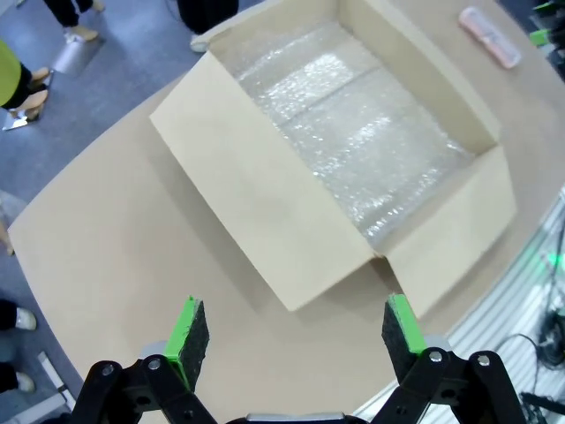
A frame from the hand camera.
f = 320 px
Give an estimate of the distance between the far-off pink case at pixel (490, 36) and the surface at (502, 202). I need it in centimetres.
=> I'd say 42.3 centimeters.
quick check: the far-off pink case at pixel (490, 36) or the surface at (42, 135) closer to cam?
=> The far-off pink case at pixel (490, 36).
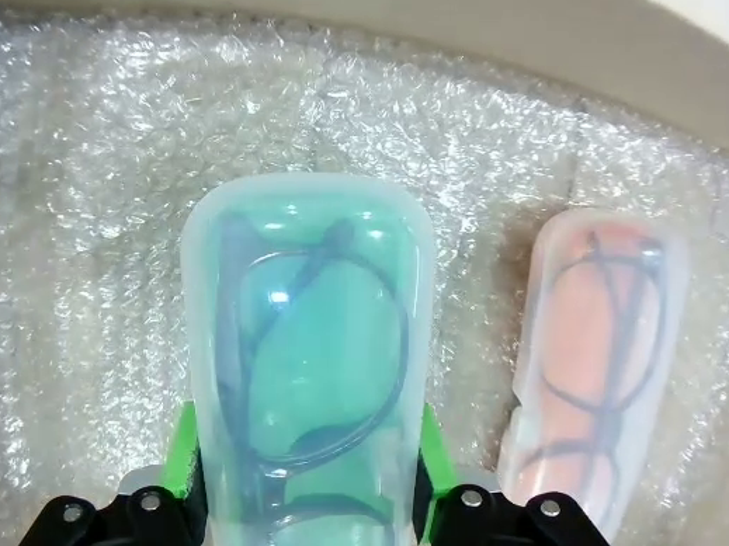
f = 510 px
Give an estimate of the distance between the surface at (10, 281) and the surface at (360, 390). I need it in centimetres.
=> I'd say 13.4 centimeters.
quick check: the surface at (360, 390) or the surface at (10, 281) closer to cam?
=> The surface at (360, 390).
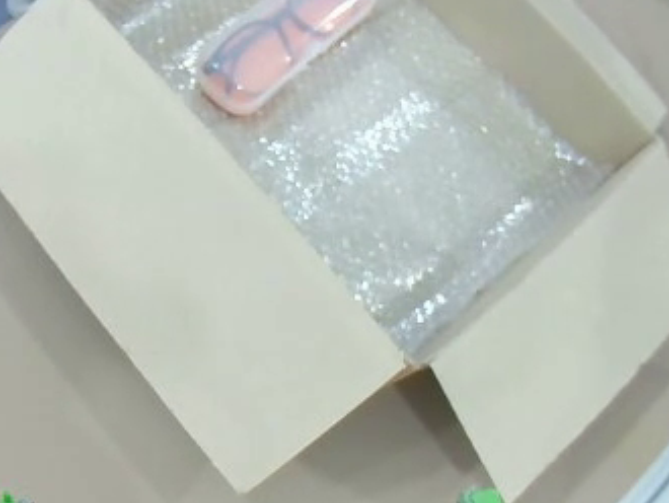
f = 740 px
Give an estimate of the distance between the surface at (82, 195) and the surface at (82, 13). I need it in centimetres.
=> I'd say 12.4 centimeters.
